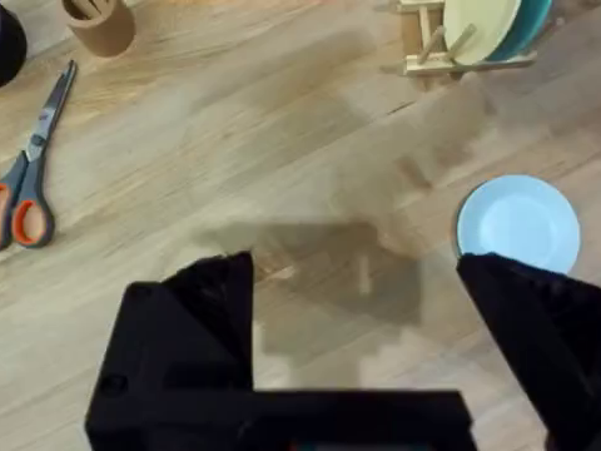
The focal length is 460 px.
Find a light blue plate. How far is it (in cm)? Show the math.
Position in the image: (516, 219)
Edges: (461, 208), (579, 231)
Size in pixels = √((579 - 461)² + (231 - 208)²) = 120 px
Physical size ≈ 11.2 cm
Distance from the camera = focal length × physical size / size in pixels = 460 × 11.2 / 120 = 42.9 cm
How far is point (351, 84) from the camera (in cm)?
46.6
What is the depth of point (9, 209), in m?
0.455
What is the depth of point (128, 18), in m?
0.459
